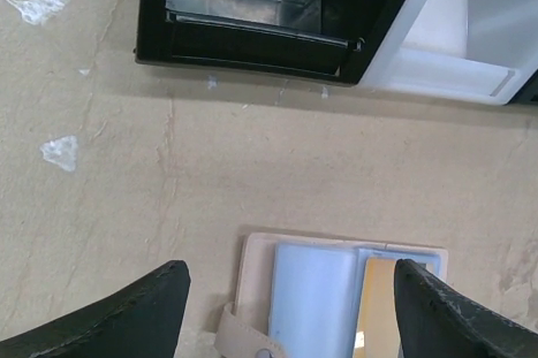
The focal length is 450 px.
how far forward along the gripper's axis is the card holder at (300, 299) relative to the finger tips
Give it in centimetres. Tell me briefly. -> 5cm more.
